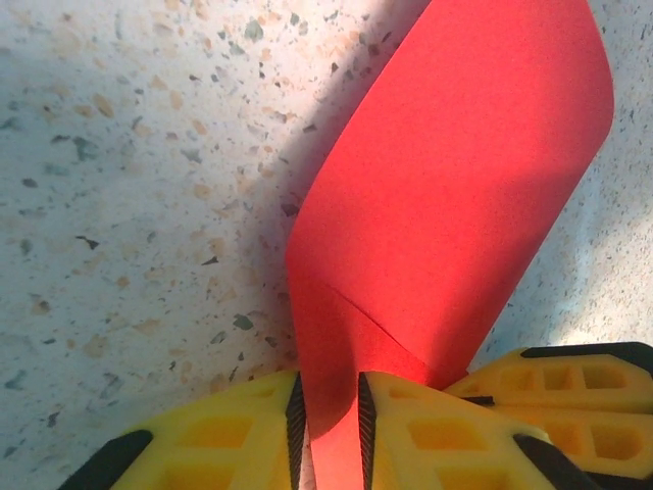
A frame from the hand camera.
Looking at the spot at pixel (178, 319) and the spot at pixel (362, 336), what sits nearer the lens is the spot at pixel (178, 319).
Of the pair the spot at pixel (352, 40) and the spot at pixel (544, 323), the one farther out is the spot at pixel (544, 323).
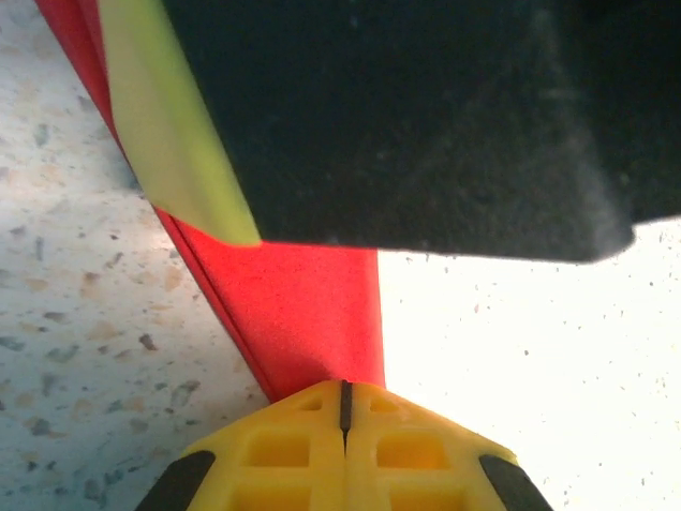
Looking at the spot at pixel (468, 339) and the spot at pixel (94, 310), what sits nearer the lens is the spot at pixel (94, 310).
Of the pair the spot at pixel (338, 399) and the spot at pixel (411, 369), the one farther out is the spot at pixel (411, 369).
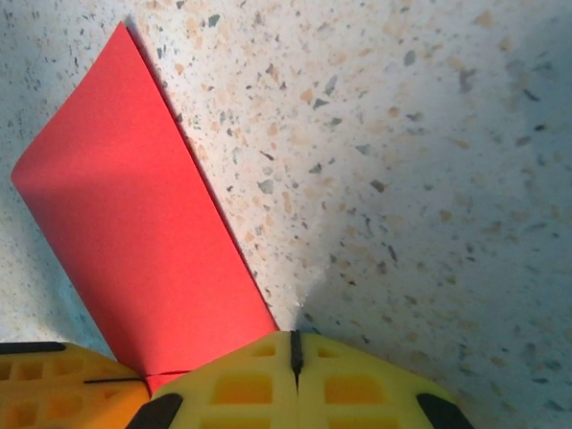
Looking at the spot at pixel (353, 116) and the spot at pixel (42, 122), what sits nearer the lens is the spot at pixel (353, 116).
